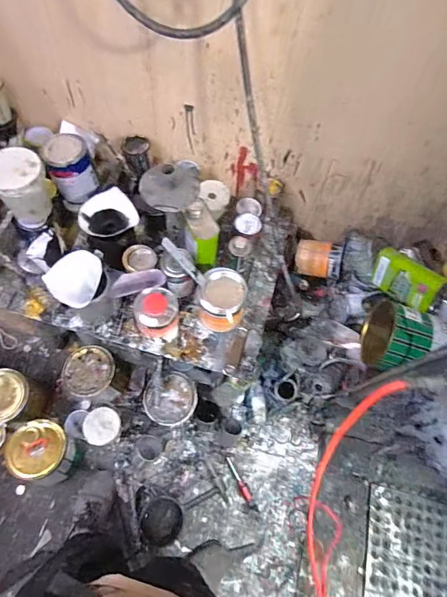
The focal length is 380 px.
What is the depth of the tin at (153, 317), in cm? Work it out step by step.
Endpoints: (156, 287), (156, 338)
Real size ~ 11.8 cm
Size in the image = 338 - 287 = 51 px
Distance = focal length * real size / size in the image = 380 * 11.8 / 51 = 87.9 cm
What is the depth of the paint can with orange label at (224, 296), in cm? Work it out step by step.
Endpoints: (221, 267), (221, 333)
Real size ~ 14.9 cm
Size in the image = 333 - 267 = 66 px
Distance = focal length * real size / size in the image = 380 * 14.9 / 66 = 85.8 cm
